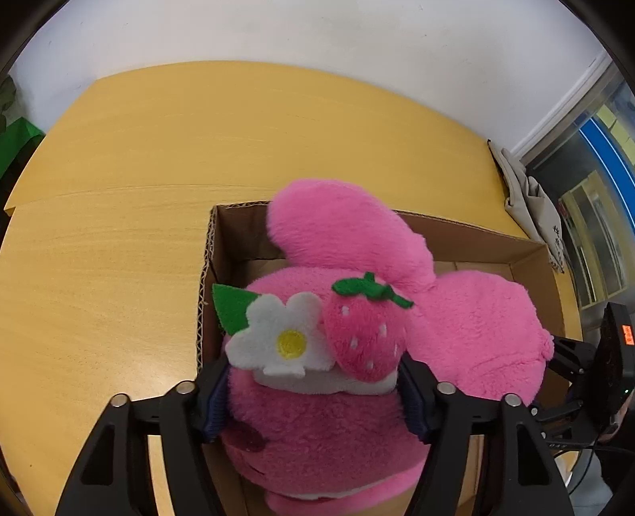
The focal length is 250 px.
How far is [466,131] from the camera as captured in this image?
592 millimetres

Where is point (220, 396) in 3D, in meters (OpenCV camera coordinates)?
(-0.035, 0.049, 0.074)

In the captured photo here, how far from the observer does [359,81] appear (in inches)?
19.30

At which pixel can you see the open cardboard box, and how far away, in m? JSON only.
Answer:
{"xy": [226, 238], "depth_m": 0.184}

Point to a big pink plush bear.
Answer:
[470, 326]

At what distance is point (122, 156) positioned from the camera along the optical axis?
22.2 cm

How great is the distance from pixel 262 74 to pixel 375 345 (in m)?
0.520

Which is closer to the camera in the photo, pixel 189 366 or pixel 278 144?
pixel 189 366

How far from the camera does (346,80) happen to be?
1.535 ft

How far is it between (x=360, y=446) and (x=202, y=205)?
0.781 feet

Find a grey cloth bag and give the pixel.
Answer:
(530,206)

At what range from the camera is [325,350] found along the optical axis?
0.247 ft

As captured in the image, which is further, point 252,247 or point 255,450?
point 252,247

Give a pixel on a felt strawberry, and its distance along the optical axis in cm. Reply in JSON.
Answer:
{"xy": [364, 338], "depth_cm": 7.2}

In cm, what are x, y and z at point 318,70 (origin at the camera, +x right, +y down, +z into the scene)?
(0.5, -44.3, 45.9)

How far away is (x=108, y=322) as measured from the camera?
151 mm

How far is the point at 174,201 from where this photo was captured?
0.718ft

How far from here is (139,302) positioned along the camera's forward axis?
169mm

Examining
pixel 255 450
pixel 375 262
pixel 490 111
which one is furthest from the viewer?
pixel 490 111

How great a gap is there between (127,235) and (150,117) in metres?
0.213

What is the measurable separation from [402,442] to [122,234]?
0.272 metres

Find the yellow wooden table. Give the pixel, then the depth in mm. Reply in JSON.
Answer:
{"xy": [118, 258], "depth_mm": 177}
